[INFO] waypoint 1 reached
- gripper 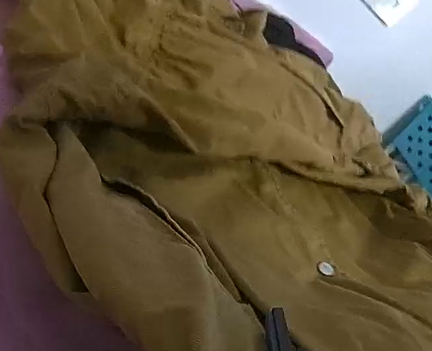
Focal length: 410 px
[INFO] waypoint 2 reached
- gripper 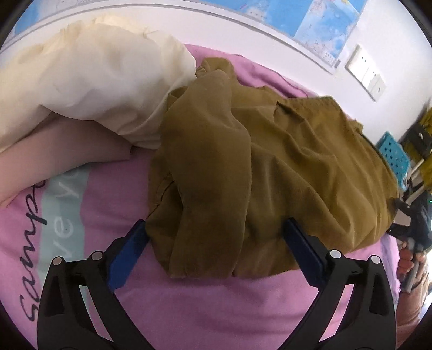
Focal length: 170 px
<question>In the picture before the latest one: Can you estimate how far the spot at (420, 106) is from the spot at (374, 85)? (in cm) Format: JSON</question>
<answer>{"estimate_cm": 20.9}</answer>
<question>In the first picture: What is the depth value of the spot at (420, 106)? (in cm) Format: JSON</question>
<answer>{"estimate_cm": 98.5}</answer>
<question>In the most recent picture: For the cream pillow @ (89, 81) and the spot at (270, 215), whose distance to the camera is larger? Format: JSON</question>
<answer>{"estimate": "spot at (270, 215)"}</answer>
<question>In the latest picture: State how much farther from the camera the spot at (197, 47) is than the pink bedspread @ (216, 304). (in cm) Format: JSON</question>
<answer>{"estimate_cm": 13.0}</answer>
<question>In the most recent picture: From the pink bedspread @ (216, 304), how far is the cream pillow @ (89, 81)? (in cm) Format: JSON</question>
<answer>{"estimate_cm": 16.8}</answer>
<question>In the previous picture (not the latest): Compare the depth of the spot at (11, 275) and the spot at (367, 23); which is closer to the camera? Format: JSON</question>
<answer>{"estimate": "spot at (11, 275)"}</answer>
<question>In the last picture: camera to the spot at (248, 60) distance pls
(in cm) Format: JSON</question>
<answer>{"estimate_cm": 25.5}</answer>
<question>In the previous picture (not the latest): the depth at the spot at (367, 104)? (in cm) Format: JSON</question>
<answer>{"estimate_cm": 93.3}</answer>
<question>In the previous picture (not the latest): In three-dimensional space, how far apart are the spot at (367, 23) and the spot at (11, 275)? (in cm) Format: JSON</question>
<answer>{"estimate_cm": 75.3}</answer>
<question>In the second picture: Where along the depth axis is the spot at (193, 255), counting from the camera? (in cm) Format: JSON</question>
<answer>{"estimate_cm": 8.8}</answer>
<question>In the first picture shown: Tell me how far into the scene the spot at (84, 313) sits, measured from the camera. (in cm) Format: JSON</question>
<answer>{"estimate_cm": 18.7}</answer>
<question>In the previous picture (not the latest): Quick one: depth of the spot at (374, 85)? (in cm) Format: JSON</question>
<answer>{"estimate_cm": 87.9}</answer>
